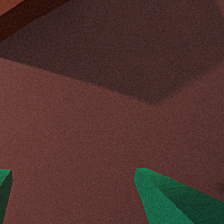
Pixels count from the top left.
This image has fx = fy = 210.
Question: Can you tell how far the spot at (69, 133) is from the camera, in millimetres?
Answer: 201 millimetres

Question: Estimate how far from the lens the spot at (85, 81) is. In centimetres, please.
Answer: 19.2 centimetres

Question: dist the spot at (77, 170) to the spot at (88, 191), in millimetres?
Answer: 32 millimetres

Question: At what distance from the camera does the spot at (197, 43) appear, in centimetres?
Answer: 21.2 centimetres

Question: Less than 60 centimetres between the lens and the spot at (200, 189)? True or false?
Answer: True

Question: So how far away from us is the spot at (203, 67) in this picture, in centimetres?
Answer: 22.1 centimetres

